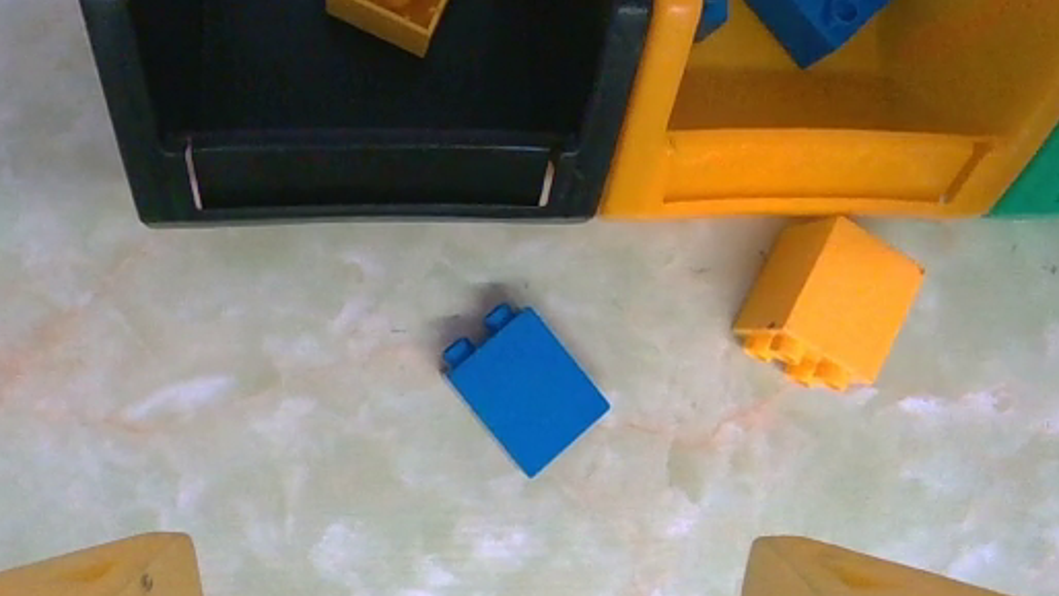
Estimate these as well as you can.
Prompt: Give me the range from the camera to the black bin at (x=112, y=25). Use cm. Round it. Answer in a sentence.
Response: Measured from the camera, the black bin at (x=112, y=25) is 17 cm away.

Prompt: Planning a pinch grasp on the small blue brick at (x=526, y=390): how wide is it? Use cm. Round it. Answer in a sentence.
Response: In reality, the small blue brick at (x=526, y=390) is 4 cm wide.

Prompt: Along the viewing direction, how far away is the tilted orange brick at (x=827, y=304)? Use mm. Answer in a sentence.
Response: From where the picture was taken, the tilted orange brick at (x=827, y=304) is about 230 mm away.

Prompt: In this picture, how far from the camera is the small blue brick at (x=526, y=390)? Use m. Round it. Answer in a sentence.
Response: The distance between the lens and the small blue brick at (x=526, y=390) is 0.23 m.

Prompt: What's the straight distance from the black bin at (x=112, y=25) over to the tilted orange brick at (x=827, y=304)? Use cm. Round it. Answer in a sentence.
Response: The distance separating the black bin at (x=112, y=25) and the tilted orange brick at (x=827, y=304) is roughly 20 cm.

